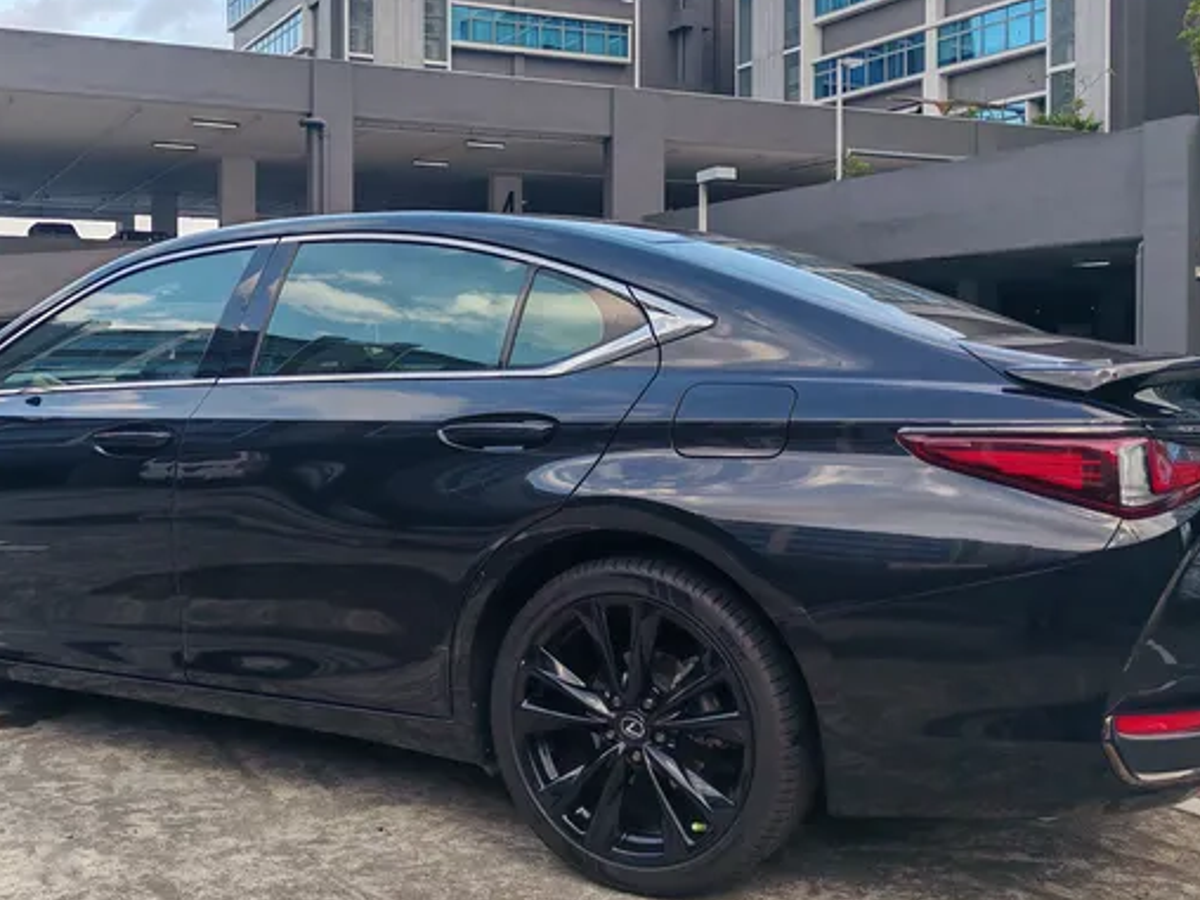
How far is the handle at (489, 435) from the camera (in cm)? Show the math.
Edges: (437, 435), (555, 431)
Actual size ≈ 24.2 cm
Apparent size = √((555 - 437)² + (435 - 431)²) = 118 px
Focal length ≈ 1420 px
Depth = focal length · actual size / apparent size = 1420 · 24.2 / 118 = 291.2 cm
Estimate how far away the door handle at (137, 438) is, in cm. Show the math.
Edges: (90, 442), (175, 438)
Actual size ≈ 20.4 cm
Apparent size = √((175 - 90)² + (442 - 438)²) = 85 px
Depth = focal length · actual size / apparent size = 1420 · 20.4 / 85 = 340.8 cm
